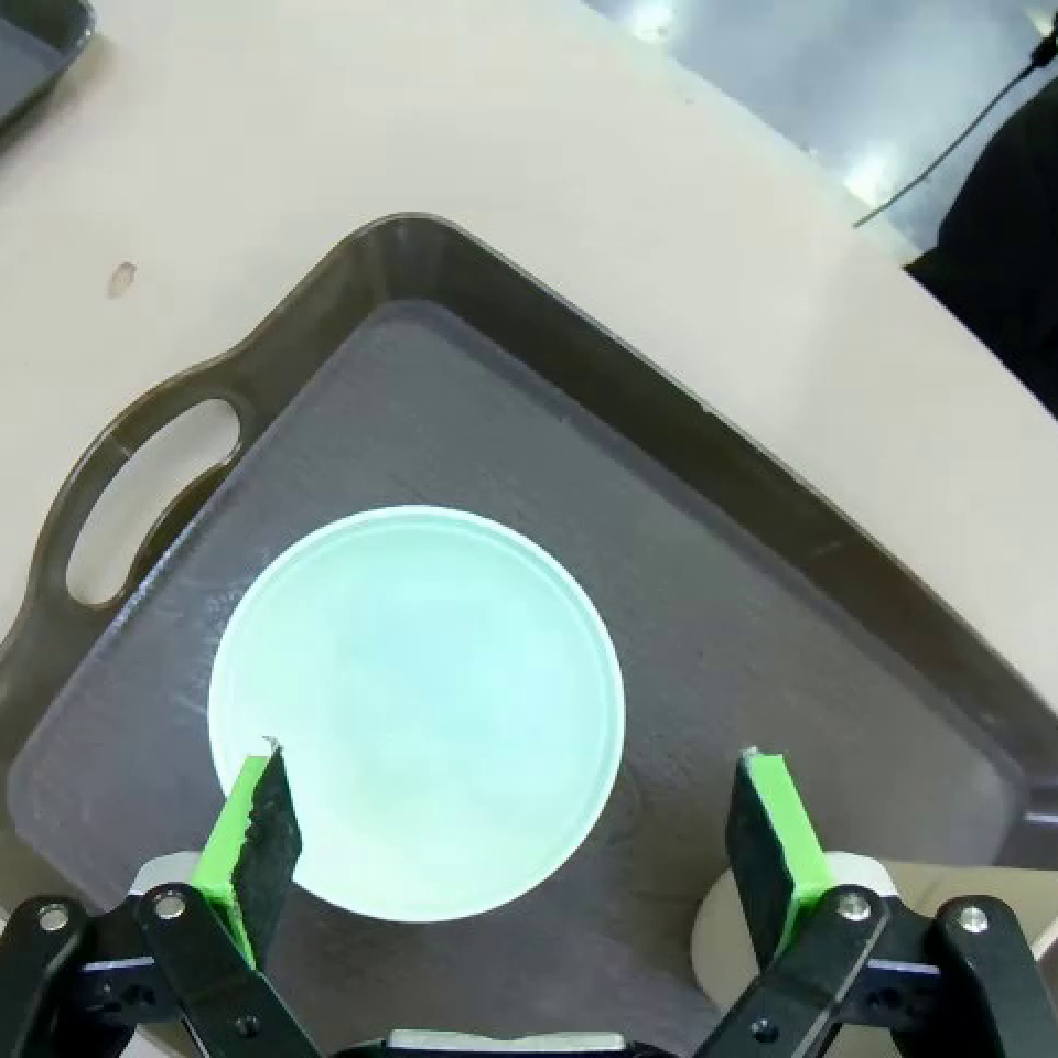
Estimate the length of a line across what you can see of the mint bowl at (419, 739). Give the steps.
Real size ~ 11.2 cm
Edge pixels: (286, 549), (551, 871)
Size in the image = sqrt((551 - 286)**2 + (871 - 549)**2) = 417 px
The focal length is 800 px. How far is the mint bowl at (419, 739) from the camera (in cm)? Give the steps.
Distance = focal length * real size / size in the image = 800 * 11.2 / 417 = 21.5 cm
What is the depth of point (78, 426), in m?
0.261
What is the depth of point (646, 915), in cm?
25.6
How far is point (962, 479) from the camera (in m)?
0.314
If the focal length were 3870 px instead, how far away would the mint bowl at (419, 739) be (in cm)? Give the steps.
Distance = focal length * real size / size in the image = 3870 * 11.2 / 417 = 103.9 cm
